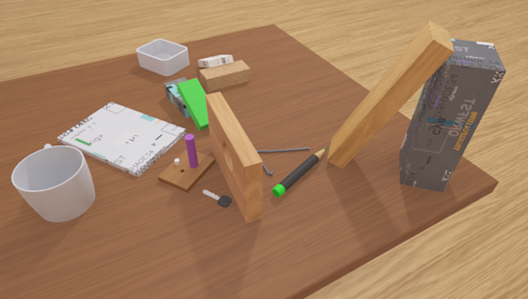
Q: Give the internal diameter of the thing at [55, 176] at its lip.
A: 9.0 centimetres.
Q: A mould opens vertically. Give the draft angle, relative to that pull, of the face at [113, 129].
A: 90 degrees.
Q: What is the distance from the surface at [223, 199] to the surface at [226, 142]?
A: 10.2 centimetres.
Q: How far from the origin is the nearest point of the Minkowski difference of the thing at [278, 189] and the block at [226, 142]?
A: 3.3 centimetres.
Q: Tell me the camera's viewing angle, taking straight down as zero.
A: 48 degrees.
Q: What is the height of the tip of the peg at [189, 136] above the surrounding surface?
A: 6.3 centimetres.
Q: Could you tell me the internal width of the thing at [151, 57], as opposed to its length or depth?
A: 7.7 centimetres.
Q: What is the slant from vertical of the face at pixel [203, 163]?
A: 90 degrees.
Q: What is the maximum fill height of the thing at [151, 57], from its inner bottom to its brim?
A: 3.7 centimetres.
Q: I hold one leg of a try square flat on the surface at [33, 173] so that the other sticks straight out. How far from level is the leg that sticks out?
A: 4 degrees.
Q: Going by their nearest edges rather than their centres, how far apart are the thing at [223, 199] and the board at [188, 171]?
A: 2.0 centimetres.
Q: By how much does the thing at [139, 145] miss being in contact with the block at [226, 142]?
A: 7.0 centimetres.
